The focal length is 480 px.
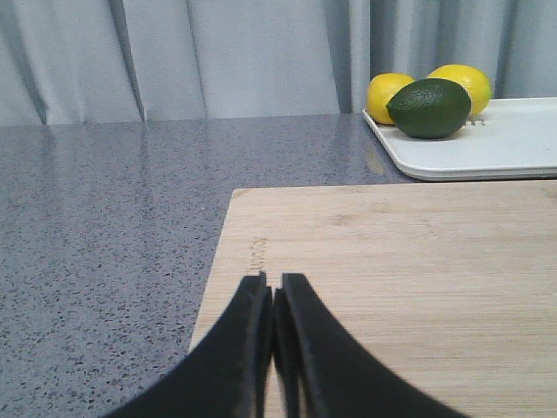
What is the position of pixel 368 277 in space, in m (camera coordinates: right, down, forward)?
(0.049, 0.037, 0.262)

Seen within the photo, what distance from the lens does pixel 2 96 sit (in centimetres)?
66.6

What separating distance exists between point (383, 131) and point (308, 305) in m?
0.498

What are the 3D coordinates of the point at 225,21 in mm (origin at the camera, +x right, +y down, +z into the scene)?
(-70, -249, 631)

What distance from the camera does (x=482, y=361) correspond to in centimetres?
20.2

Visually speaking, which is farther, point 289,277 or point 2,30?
point 2,30

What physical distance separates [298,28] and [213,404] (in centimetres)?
63.3

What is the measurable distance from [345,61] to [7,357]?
0.559m

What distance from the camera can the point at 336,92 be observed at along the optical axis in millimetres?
682

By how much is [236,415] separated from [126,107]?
66.8 cm

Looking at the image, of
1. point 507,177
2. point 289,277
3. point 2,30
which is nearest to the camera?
point 289,277

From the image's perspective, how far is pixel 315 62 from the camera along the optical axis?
25.91 inches

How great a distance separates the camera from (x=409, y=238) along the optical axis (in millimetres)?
300

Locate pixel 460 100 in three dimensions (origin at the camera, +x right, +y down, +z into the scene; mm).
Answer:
(191, -114, 506)

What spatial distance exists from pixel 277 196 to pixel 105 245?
131 millimetres

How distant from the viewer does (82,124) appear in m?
0.686

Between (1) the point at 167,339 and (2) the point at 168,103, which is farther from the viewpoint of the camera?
(2) the point at 168,103

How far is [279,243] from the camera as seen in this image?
301mm

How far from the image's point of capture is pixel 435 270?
26.6cm

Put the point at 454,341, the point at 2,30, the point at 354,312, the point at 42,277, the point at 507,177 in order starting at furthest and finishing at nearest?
the point at 2,30, the point at 507,177, the point at 42,277, the point at 354,312, the point at 454,341

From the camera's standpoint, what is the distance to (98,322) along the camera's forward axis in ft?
0.860

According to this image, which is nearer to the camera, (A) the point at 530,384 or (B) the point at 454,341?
(A) the point at 530,384

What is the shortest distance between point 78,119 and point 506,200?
57.3 centimetres
